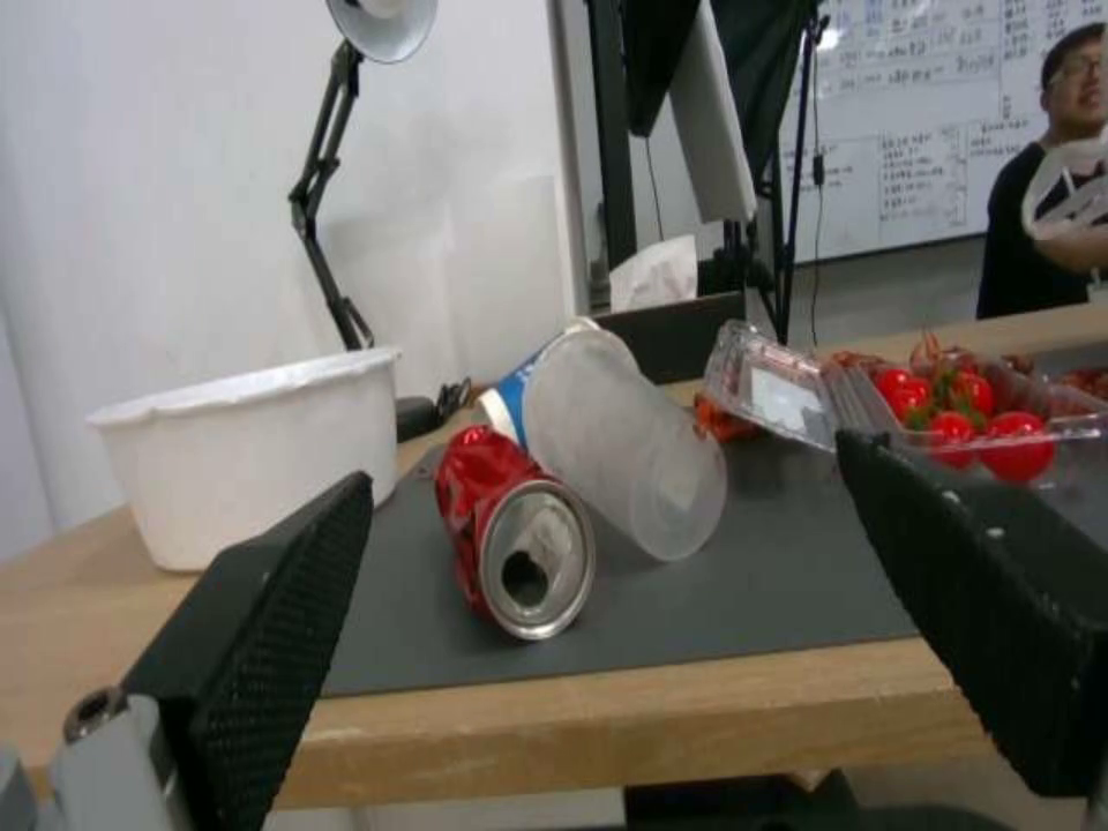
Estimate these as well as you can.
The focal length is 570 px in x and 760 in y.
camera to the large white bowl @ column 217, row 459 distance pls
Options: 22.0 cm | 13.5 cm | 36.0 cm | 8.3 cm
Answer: 36.0 cm
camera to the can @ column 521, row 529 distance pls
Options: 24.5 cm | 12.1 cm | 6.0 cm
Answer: 24.5 cm
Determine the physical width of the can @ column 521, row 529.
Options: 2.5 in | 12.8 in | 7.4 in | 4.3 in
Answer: 2.5 in
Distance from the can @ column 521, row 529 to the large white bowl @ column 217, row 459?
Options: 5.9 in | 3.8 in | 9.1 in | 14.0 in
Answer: 9.1 in
